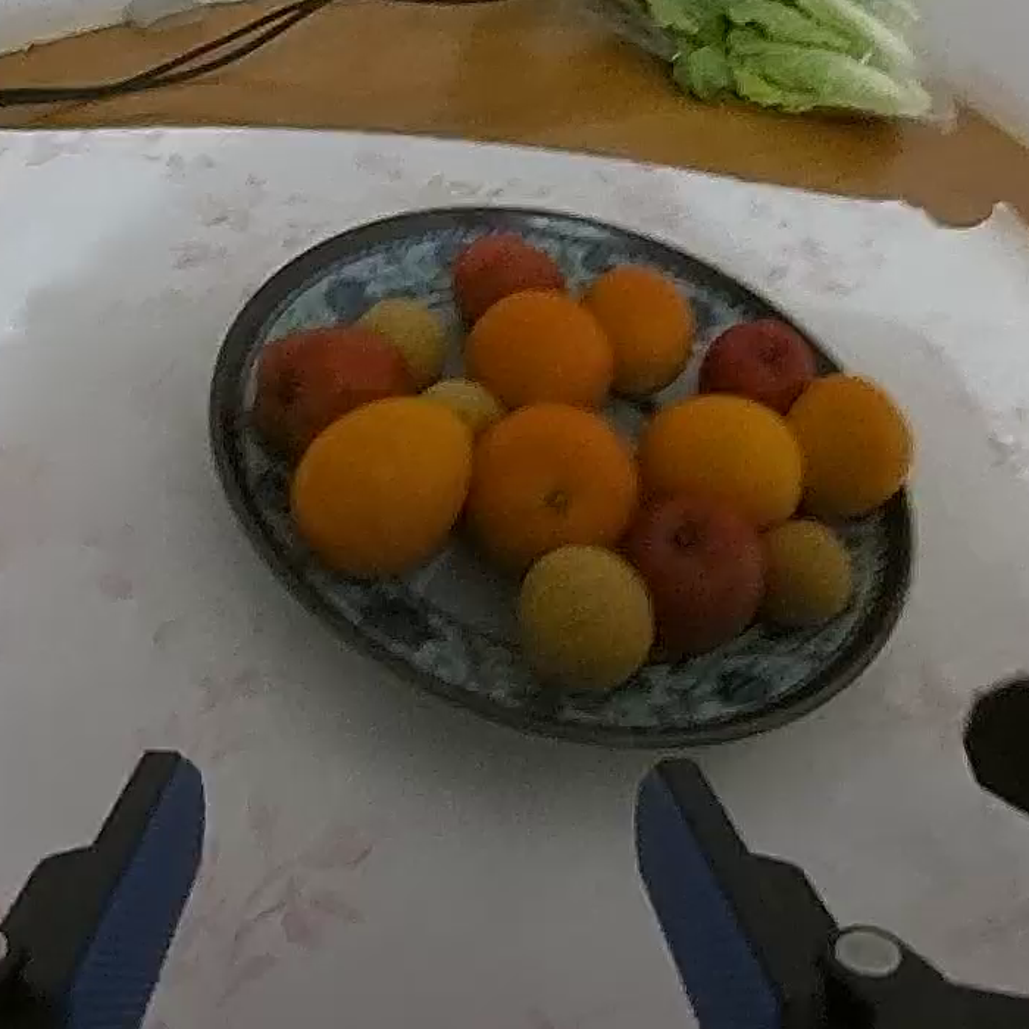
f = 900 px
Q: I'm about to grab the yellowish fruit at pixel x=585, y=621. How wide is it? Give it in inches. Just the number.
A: 1.0
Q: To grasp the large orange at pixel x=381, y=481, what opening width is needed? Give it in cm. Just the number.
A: 3.4
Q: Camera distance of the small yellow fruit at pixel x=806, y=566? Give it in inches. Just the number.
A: 7.0
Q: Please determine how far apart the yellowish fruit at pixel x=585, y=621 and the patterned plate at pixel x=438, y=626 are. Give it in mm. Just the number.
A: 33
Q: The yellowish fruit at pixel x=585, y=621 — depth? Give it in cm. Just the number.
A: 16.1
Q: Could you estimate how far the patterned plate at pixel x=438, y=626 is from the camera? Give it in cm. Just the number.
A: 18.1
